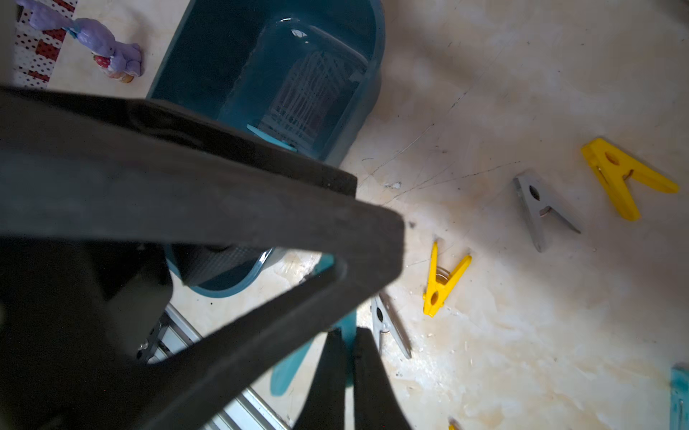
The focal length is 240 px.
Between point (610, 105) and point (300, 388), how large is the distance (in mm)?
337

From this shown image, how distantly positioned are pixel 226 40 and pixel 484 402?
1.203 feet

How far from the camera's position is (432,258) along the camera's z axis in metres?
0.197

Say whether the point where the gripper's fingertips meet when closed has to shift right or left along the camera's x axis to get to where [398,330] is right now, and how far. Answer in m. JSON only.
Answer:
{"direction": "right", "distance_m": 0.042}

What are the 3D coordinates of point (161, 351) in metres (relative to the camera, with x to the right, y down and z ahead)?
(-0.215, 0.152, 0.281)

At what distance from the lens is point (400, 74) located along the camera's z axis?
21.2 centimetres

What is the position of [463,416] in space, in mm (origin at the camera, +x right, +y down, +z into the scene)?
(97, 157, 198)

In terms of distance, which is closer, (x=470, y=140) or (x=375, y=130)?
(x=470, y=140)

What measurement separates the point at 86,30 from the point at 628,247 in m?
0.513

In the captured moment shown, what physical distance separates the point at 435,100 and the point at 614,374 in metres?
0.231

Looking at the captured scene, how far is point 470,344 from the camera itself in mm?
197

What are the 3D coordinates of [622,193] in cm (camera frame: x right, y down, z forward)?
(18.8, -1.2, 16.3)

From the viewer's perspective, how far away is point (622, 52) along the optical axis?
0.562 ft

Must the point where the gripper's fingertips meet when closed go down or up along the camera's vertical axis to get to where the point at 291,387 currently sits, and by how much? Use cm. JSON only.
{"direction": "down", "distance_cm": 11.0}

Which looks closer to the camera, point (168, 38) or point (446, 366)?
point (446, 366)

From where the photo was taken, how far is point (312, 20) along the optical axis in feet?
0.734

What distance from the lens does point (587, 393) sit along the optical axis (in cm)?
17.6

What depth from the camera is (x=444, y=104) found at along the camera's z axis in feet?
0.665

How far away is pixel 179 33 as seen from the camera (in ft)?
0.633

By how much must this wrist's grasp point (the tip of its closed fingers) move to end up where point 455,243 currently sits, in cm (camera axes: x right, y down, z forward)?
(8.6, -2.7, 10.6)

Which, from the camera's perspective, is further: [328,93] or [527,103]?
[328,93]

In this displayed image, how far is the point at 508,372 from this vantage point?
189mm

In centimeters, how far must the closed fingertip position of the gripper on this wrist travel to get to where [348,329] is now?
1.5

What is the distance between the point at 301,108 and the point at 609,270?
0.273 metres

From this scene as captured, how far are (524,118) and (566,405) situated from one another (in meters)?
0.204
